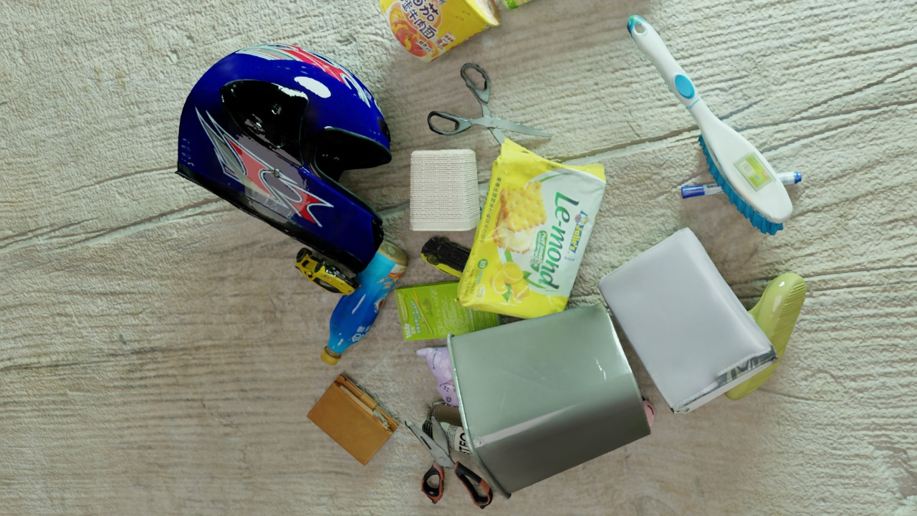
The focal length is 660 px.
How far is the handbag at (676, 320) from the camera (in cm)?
84.9
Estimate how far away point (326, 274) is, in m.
0.96
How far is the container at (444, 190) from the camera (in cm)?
93.4
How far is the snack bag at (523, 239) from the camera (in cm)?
90.6
